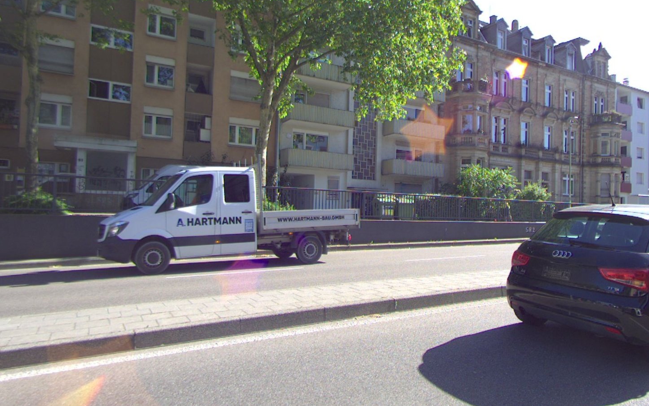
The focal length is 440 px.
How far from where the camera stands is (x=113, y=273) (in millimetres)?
9195

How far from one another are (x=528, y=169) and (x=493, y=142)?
5.34m

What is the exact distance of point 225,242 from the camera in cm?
1038

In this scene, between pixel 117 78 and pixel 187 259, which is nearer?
pixel 187 259

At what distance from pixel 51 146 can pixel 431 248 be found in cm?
1997

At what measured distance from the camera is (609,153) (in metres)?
42.0

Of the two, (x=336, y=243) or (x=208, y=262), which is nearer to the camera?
(x=208, y=262)

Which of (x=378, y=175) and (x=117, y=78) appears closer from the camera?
(x=117, y=78)

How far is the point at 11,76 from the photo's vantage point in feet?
74.1

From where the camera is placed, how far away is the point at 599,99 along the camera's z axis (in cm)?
4462

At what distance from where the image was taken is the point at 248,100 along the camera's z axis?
90.9 feet

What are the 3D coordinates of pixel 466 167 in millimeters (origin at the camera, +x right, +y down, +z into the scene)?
(10109, -2407, 30862)

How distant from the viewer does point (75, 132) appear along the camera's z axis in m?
22.0

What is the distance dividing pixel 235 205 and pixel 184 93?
58.7ft

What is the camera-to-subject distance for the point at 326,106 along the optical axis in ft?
93.8

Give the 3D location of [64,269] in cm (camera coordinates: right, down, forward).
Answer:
(-562, 138, 1004)

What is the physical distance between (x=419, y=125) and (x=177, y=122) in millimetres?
16508

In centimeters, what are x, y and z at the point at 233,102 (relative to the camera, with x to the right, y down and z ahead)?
(-549, -587, 2735)

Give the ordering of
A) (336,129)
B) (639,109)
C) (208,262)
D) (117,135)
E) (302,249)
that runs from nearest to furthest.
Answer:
(208,262) → (302,249) → (117,135) → (336,129) → (639,109)

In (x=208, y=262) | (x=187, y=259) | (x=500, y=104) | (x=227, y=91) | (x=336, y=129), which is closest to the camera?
(x=187, y=259)

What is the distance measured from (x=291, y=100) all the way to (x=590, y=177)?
33.1m

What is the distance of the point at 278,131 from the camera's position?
2854 centimetres

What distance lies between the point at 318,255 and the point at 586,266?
9132 millimetres
